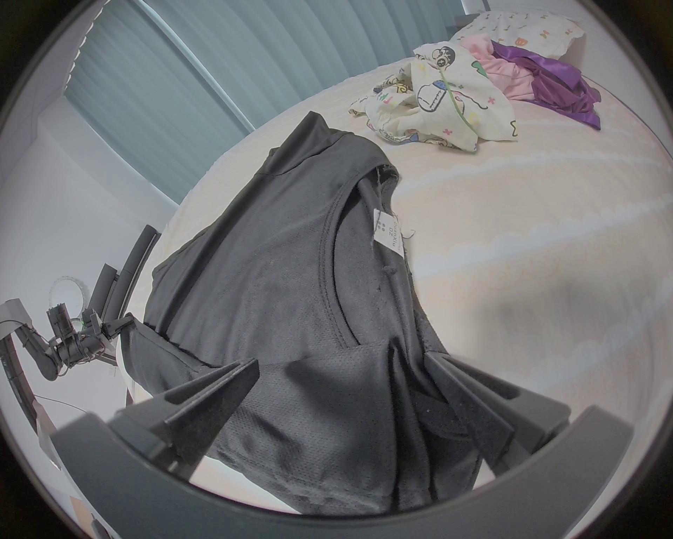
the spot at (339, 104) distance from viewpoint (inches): 14.9
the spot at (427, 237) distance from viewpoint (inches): 4.4
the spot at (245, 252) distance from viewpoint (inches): 7.3
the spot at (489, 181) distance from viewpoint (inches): 4.2
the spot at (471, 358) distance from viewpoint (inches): 2.8
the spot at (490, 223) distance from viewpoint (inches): 3.8
